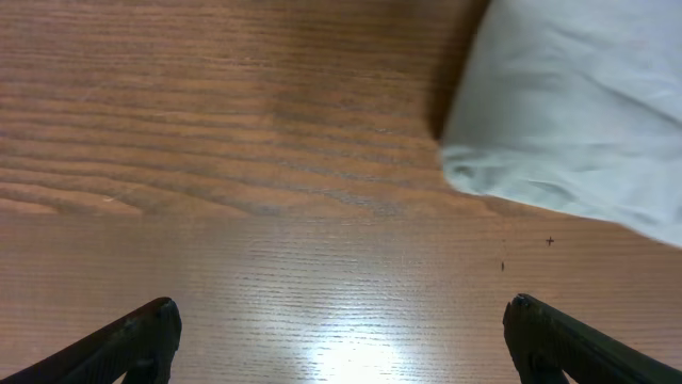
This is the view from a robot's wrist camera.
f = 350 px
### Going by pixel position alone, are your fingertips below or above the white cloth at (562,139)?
below

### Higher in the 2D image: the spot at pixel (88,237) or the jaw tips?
the spot at pixel (88,237)

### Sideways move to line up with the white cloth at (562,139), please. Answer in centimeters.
15.6 right

